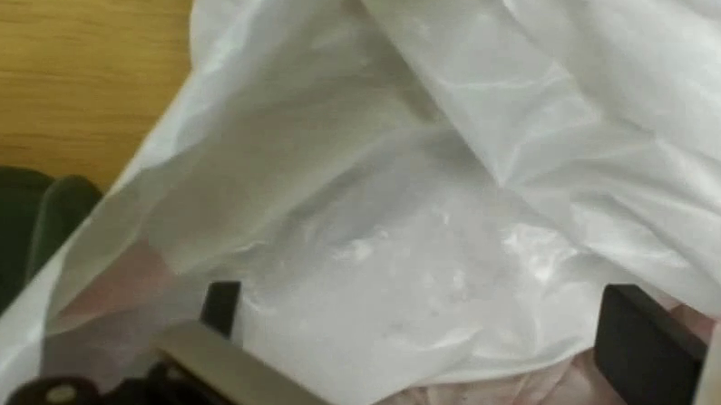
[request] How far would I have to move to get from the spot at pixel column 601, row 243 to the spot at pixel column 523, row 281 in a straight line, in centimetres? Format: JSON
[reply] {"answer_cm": 3.0}
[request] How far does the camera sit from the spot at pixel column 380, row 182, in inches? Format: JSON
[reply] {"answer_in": 9.3}
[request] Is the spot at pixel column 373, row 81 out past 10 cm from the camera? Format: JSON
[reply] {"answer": true}
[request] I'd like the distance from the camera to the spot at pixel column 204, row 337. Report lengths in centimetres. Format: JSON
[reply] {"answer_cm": 11.2}
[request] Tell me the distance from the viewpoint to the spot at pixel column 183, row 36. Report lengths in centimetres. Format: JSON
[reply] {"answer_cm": 22.1}
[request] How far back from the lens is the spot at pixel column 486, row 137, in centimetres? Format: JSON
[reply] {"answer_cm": 22.6}
